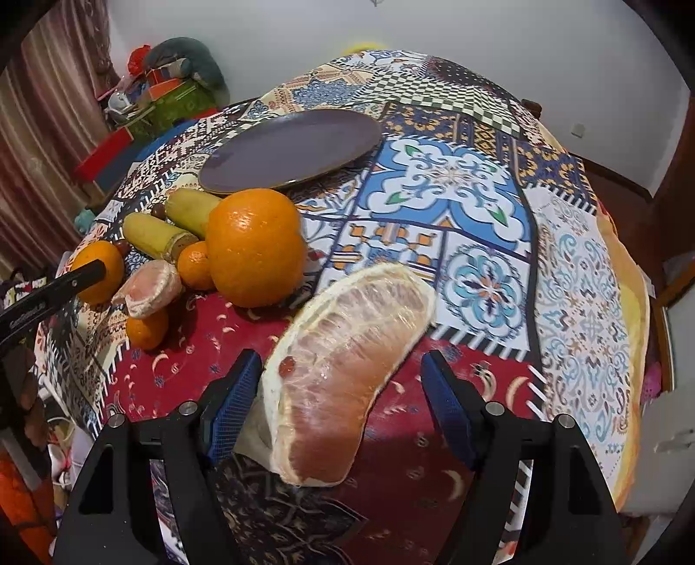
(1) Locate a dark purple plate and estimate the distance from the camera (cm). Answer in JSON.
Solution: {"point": [291, 150], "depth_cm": 25.6}
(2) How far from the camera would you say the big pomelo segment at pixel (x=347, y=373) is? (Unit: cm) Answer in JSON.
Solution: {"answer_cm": 10.7}
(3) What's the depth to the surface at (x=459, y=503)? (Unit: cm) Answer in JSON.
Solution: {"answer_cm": 7.7}
